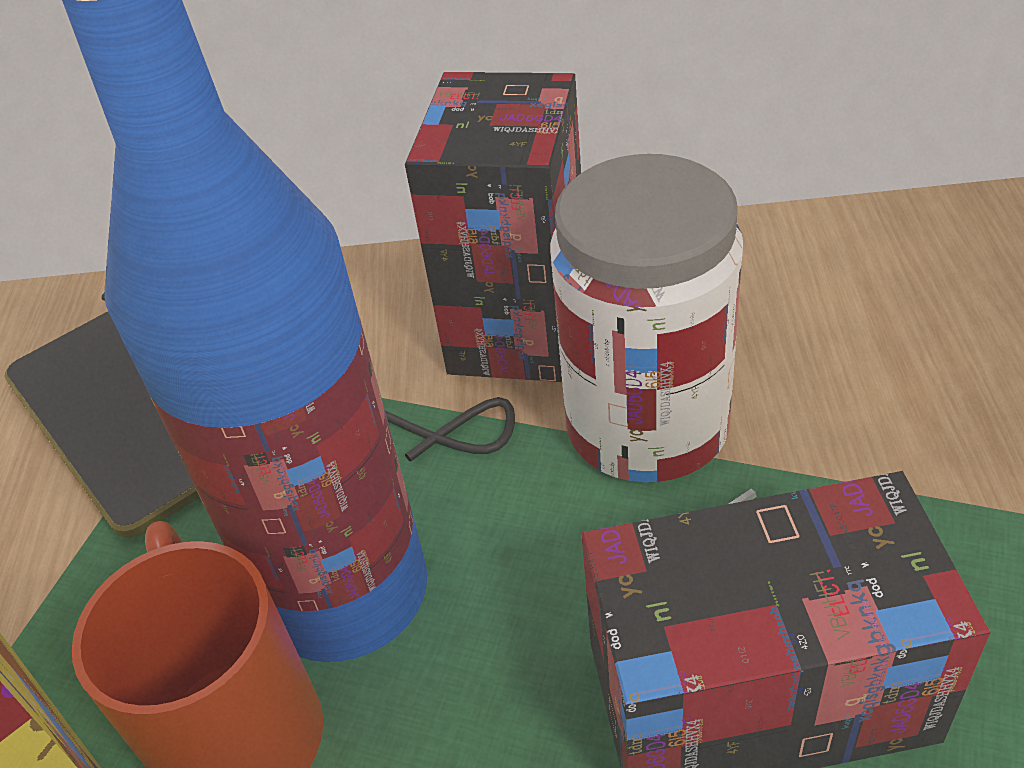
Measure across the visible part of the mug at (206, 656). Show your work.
True size ≈ 6.6 cm
Endpoints: (99, 707), (282, 621)
Size in pixels = sqrt((282 - 99)^2 + (707 - 621)^2) = 202 px
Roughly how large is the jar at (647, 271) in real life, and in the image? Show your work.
True size ≈ 14.7 cm
Endpoints: (647, 154), (647, 481)
Size in pixels = 481 - 154 = 327 px
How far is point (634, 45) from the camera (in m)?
2.103
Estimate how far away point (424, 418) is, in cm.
54.7
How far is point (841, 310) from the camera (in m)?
0.573
